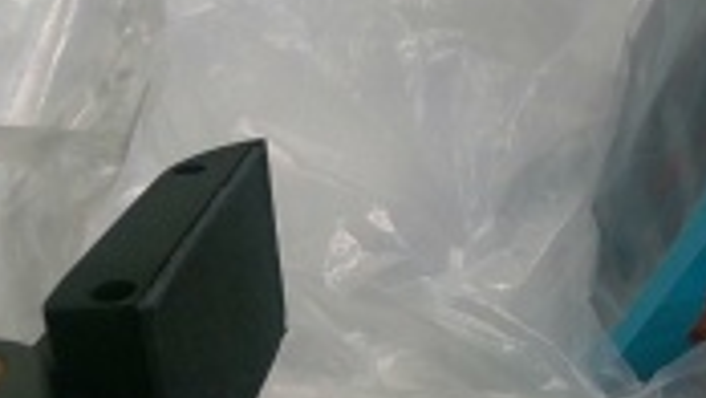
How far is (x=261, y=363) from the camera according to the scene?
107 mm

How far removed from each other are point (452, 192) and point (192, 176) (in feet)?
0.430

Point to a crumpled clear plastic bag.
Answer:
(411, 148)

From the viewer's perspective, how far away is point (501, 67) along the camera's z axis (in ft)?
0.845

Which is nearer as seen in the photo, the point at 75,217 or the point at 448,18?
the point at 75,217

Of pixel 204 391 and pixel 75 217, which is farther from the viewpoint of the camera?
pixel 75 217

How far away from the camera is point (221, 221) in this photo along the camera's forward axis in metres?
0.096

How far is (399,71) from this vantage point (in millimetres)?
254

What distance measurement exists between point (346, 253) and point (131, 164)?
0.192 ft

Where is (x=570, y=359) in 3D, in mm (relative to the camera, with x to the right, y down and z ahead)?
(49, 36, 192)

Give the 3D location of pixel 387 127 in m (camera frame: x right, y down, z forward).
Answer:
(0.010, -0.019, 0.240)

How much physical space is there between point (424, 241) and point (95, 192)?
78mm

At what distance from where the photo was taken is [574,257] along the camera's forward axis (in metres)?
0.206

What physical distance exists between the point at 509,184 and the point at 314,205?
0.167ft

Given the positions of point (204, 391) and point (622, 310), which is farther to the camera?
point (622, 310)

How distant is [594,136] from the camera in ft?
0.772

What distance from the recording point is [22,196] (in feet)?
0.693

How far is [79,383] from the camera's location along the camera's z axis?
79mm
